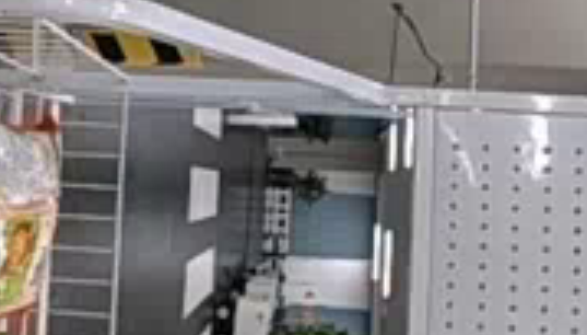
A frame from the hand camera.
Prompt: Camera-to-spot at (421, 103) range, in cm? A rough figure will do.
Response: 59 centimeters

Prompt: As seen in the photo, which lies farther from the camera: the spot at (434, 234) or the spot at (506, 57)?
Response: The spot at (506, 57)

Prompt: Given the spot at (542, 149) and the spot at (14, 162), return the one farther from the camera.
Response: The spot at (542, 149)

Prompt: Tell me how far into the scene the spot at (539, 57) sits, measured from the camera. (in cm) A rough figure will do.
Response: 221 centimeters

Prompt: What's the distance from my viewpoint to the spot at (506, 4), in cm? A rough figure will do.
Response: 221 centimeters

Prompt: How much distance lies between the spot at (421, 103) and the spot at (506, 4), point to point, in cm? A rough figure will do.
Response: 177 centimeters

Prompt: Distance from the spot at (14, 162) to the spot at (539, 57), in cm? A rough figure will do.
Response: 200 centimeters

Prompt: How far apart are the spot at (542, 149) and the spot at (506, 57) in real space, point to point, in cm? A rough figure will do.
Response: 171 centimeters

